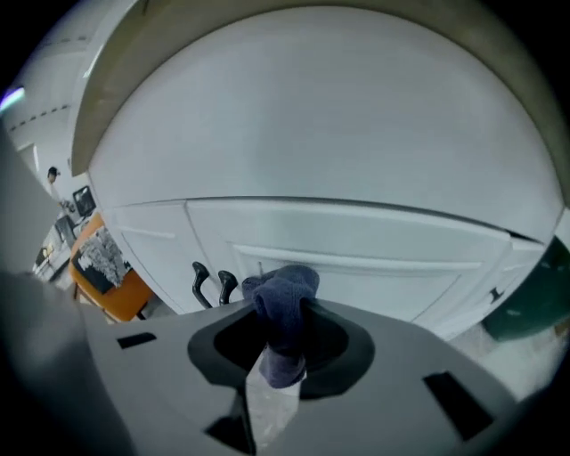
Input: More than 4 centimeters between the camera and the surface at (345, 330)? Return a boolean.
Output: true
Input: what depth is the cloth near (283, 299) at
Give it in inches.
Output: ~3.3 inches
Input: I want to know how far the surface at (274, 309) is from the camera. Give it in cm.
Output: ~8.2 centimeters
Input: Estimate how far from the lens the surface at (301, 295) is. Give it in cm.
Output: ~9.1 centimeters
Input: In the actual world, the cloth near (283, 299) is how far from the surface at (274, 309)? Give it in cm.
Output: ~0.9 centimeters
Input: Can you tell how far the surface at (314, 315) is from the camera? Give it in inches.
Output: ~3.1 inches
